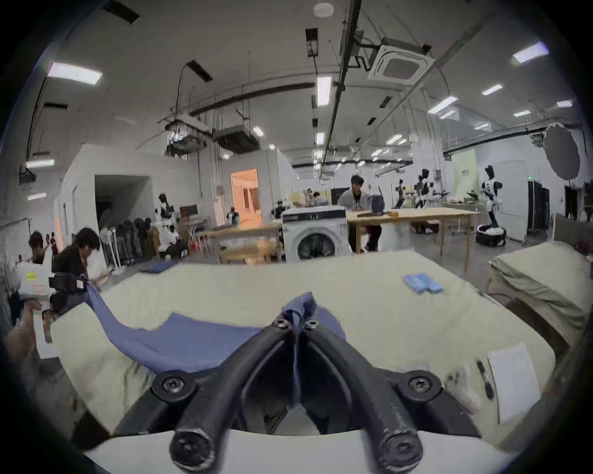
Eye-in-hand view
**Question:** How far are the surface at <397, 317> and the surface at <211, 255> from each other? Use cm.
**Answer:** I'd say 390.0 centimeters.

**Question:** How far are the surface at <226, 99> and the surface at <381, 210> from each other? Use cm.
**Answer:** I'd say 434.4 centimeters.

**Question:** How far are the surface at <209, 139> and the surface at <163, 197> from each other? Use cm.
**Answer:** I'd say 356.7 centimeters.

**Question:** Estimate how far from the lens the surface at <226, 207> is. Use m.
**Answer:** Depth: 6.525 meters.

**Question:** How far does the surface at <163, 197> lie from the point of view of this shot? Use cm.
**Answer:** Estimated at 318.4 centimeters.

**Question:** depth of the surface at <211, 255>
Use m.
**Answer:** That's 3.650 meters.

